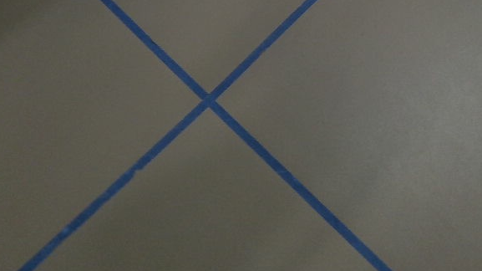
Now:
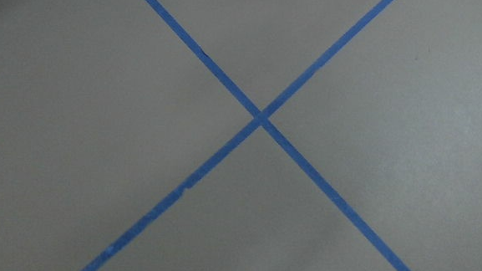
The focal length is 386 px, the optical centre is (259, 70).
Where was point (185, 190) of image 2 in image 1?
[136, 171]
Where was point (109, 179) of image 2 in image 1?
[63, 166]
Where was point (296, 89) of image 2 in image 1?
[244, 70]
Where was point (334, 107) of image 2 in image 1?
[280, 85]
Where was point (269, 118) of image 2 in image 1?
[216, 99]
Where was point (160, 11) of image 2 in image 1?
[110, 4]
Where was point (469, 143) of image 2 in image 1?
[414, 112]
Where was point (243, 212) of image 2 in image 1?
[192, 190]
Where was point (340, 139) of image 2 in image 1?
[286, 115]
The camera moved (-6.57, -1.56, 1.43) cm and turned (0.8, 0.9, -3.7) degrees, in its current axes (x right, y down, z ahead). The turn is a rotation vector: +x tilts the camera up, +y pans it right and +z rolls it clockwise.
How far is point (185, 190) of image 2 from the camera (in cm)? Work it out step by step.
In image 1: (136, 171)
Lens distortion: small
Without the rotation = (136, 171) rotated by (-0.8, -0.9, 3.7) degrees = (122, 169)
Shift in x = 122 - 185 = -63 px
Pixels from centre = 122 - 259 = -137 px
Depth = (focal length * move right - pixels from centre * move ahead) / shift = (386 * (-6.57) - (-137) * 1.43) / (-63) = (-2536.02 - (-195.91)) / (-63) = -2340.11 / (-63) = 37.1 cm
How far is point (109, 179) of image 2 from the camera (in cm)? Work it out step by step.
In image 1: (63, 166)
Lens distortion: small
Without the rotation = (63, 166) rotated by (-0.8, -0.9, 3.7) degrees = (49, 159)
Shift in x = 49 - 109 = -60 px
Pixels from centre = 49 - 259 = -210 px
Depth = (focal length * move right - pixels from centre * move ahead) / shift = (386 * (-6.57) - (-210) * 1.43) / (-60) = (-2536.02 - (-300.3)) / (-60) = -2235.72 / (-60) = 37.3 cm
